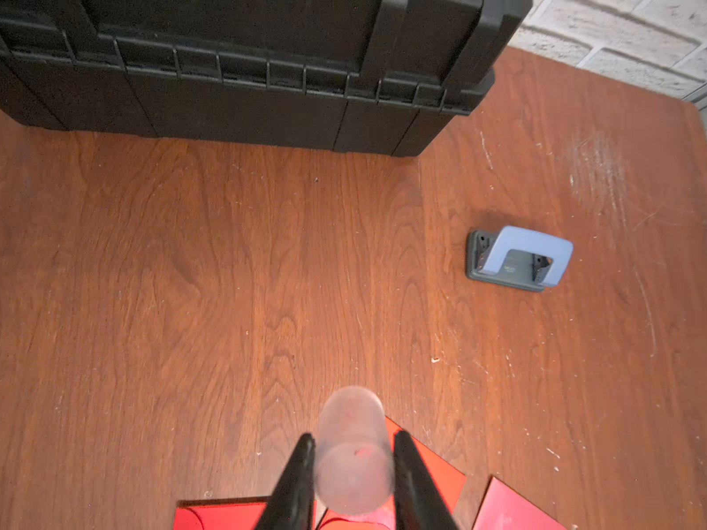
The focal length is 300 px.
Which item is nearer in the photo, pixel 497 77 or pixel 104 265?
pixel 104 265

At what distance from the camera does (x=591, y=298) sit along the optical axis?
388 millimetres

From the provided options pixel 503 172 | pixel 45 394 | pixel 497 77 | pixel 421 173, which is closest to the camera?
pixel 45 394

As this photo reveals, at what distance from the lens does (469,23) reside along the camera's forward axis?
0.21 meters

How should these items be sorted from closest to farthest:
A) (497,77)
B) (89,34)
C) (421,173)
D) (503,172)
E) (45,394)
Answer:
(89,34) → (45,394) → (421,173) → (503,172) → (497,77)

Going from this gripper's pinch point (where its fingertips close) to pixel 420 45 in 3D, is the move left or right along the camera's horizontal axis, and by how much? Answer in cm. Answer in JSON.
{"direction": "right", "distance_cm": 4.8}

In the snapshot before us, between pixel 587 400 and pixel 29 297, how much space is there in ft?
1.87

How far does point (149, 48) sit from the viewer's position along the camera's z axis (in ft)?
0.66

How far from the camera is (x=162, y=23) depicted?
7.58 inches

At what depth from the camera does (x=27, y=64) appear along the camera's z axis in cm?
20.3

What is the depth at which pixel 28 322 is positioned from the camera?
9.35 inches

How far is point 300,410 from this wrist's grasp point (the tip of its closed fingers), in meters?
0.20

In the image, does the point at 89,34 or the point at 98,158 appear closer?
the point at 89,34

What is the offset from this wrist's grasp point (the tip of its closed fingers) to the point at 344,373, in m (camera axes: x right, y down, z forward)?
(-0.009, 0.047, 0.195)

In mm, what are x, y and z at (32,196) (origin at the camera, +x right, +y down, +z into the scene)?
(-277, -55, 259)

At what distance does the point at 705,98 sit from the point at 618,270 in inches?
17.39

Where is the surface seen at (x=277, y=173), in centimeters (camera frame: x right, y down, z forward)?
(-8.1, -9.1, 32.0)

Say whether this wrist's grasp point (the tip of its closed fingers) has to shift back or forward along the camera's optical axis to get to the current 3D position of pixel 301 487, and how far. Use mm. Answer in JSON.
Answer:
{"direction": "back", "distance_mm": 24}

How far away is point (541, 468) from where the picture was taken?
1.035 feet

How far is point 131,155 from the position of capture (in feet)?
0.94

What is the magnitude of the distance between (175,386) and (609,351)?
49.5 cm

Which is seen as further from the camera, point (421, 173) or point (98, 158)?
point (421, 173)

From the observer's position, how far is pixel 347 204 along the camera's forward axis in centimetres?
33.2

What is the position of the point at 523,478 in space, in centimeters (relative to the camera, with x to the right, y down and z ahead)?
(18.0, 21.2, 30.8)

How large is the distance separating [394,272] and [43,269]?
1.026 ft

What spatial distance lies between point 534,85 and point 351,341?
0.46 metres

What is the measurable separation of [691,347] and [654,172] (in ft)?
0.85
